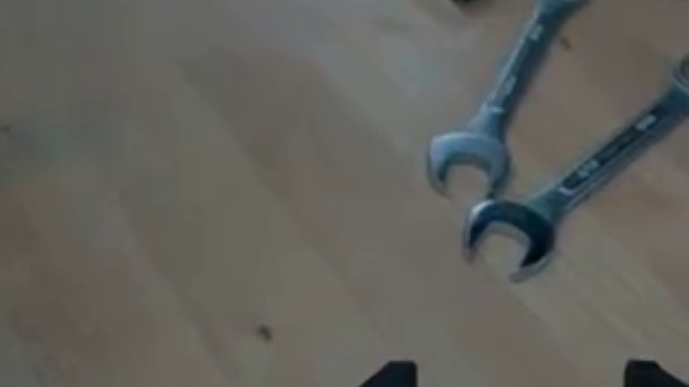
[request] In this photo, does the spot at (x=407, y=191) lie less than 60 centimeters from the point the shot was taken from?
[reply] Yep
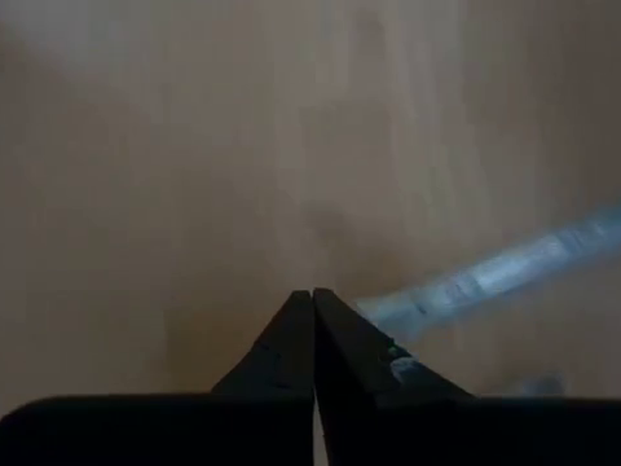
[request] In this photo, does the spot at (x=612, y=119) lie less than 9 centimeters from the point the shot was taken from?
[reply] Nope
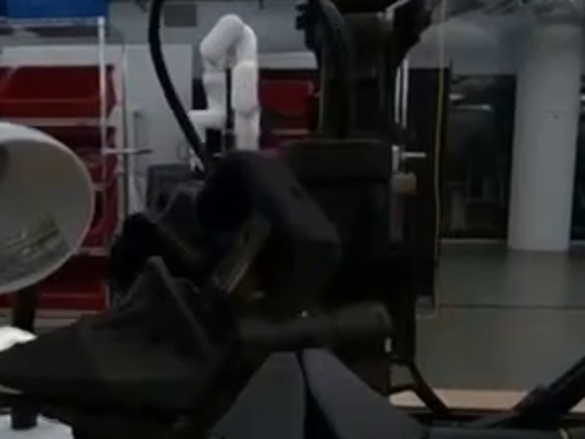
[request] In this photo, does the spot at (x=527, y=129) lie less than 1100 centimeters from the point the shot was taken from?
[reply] Yep
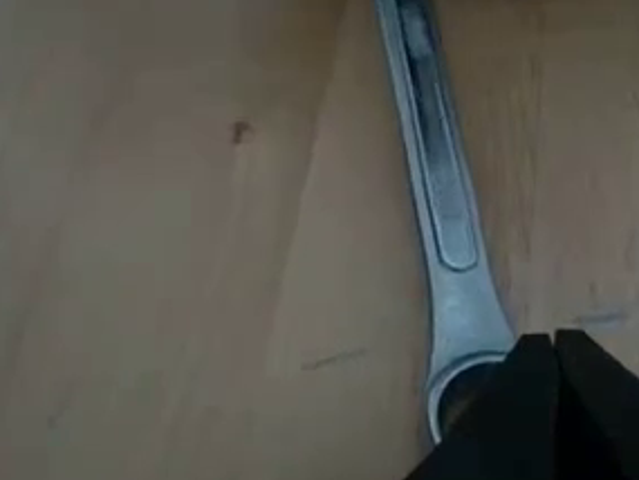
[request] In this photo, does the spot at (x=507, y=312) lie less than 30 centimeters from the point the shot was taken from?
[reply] Yep
